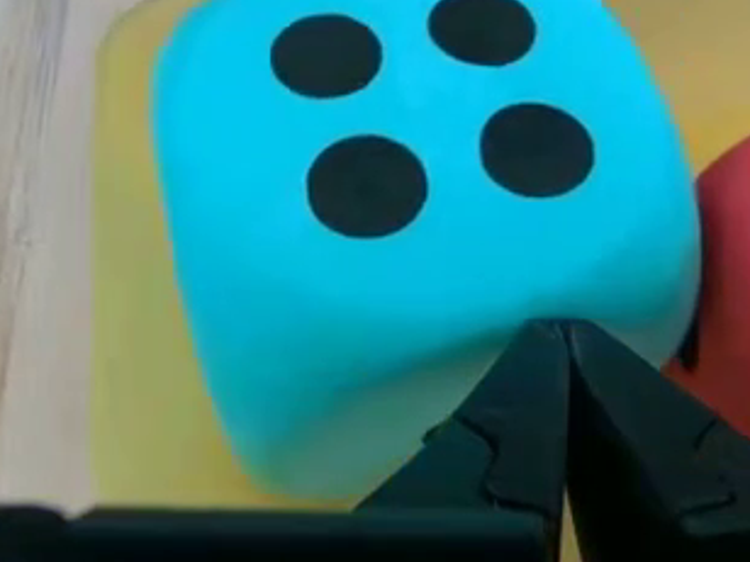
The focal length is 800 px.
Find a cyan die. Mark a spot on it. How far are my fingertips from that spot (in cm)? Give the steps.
Where the fingertips would meet: at (565, 348), depth ≈ 10.9 cm
Cyan die: at (427, 190), depth ≈ 11.2 cm
Forward = object depth − fingertip depth = 11.2 − 10.9 = 0.3 cm
Right of the fingertips ≈ -1.9 cm
Down from the fingertips ≈ -2.2 cm
Straight-line distance = √(forward² + right² + down²) = √(0.3² + (-1.9)² + (-2.2)²) = 2.9 cm
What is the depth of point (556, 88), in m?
0.122
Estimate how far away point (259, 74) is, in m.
0.121
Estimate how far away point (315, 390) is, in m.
0.109
